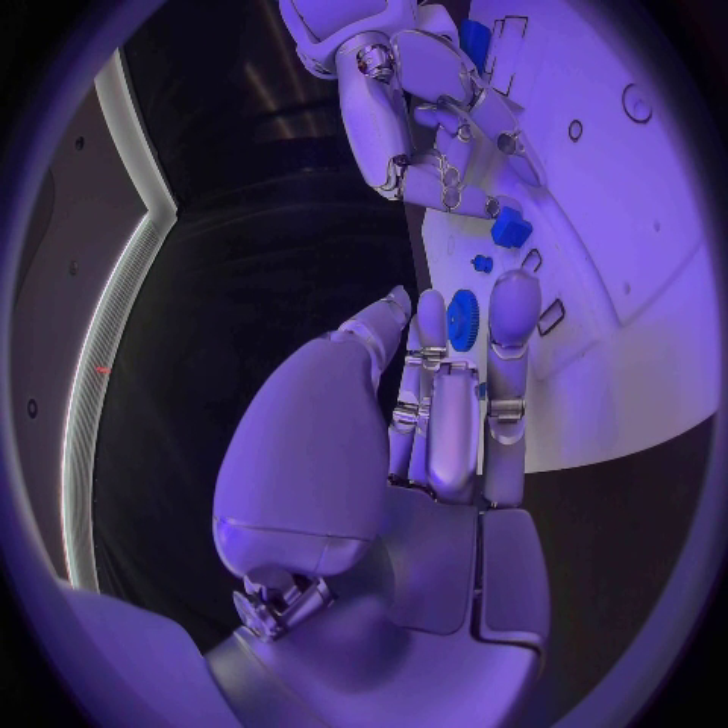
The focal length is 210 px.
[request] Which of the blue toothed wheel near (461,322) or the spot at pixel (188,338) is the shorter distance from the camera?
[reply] the blue toothed wheel near (461,322)
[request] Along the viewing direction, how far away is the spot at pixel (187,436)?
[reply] 49.5 cm
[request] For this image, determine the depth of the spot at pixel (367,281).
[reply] 64.7 cm
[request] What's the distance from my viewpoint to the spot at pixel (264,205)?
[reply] 80.4 cm
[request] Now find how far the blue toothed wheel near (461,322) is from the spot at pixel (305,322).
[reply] 49.8 cm
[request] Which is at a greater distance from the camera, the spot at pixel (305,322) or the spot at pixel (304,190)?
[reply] the spot at pixel (304,190)
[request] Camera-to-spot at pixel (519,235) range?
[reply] 11.5 cm
